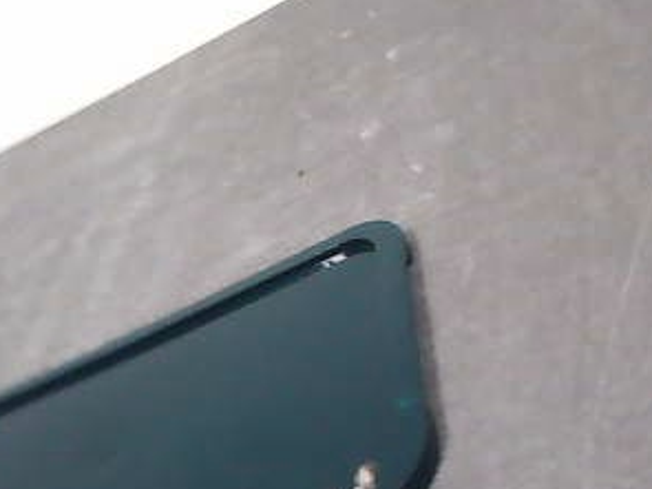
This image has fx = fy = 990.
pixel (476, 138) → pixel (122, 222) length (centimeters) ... 22.7
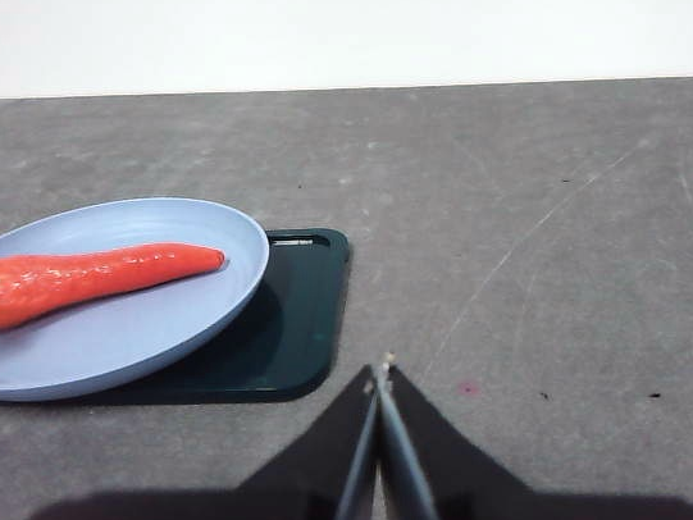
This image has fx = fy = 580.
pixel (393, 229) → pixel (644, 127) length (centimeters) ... 30.8
